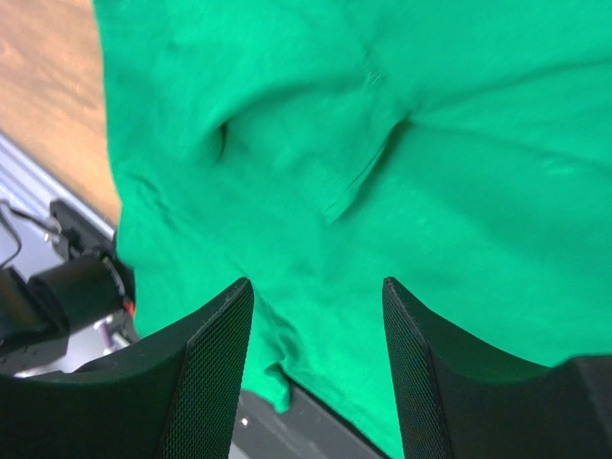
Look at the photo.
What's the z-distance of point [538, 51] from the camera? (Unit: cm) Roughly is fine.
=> Around 15 cm.
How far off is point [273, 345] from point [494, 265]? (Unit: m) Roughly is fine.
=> Estimated: 0.18 m.
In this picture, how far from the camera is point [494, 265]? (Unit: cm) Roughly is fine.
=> Looks like 20 cm.
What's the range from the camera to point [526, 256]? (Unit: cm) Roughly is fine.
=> It's roughly 19 cm from the lens.
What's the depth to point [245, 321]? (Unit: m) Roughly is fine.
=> Its depth is about 0.14 m.
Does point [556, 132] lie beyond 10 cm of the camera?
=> yep
